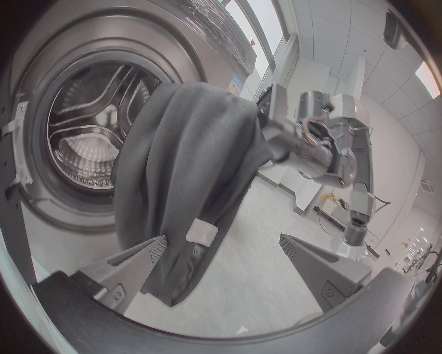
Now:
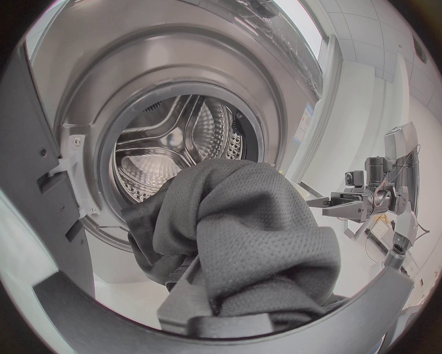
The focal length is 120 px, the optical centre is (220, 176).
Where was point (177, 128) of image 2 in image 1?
[112, 105]
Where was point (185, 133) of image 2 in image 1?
[120, 110]
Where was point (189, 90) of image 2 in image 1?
[108, 57]
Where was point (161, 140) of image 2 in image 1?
[96, 117]
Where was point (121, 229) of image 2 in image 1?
[51, 201]
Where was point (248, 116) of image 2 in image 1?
[163, 79]
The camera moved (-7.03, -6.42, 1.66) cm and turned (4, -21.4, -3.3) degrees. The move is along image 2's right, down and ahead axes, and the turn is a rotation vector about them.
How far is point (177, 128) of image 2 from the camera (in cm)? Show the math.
Match in image 1: (112, 105)
Lens distortion: too large to triangulate
Depth by eye ≈ 39.6 cm
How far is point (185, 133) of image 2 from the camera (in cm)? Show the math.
Match in image 1: (120, 110)
Lens distortion: too large to triangulate
Depth by eye ≈ 41.8 cm
